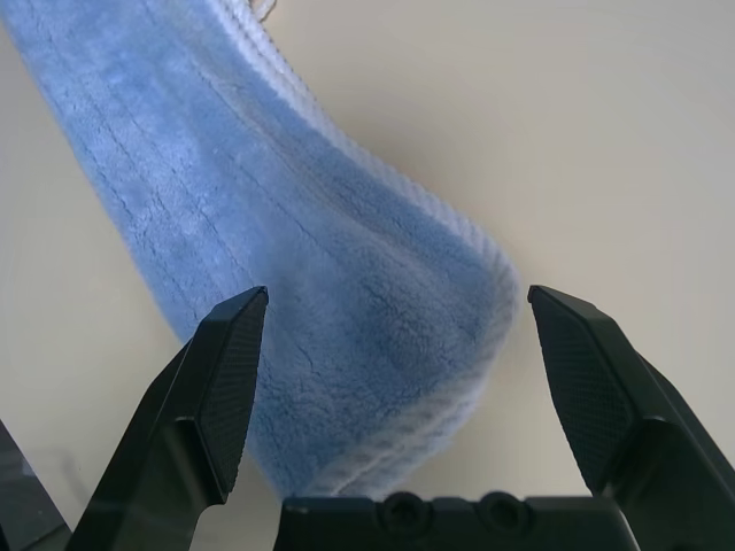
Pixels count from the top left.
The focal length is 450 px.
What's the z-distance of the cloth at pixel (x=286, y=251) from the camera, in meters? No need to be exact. 0.18 meters
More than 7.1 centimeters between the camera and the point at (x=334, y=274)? yes
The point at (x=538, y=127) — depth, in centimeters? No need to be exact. 18 centimeters
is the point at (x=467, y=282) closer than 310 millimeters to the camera yes
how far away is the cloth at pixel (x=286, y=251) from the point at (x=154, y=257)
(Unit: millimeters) 65 millimeters
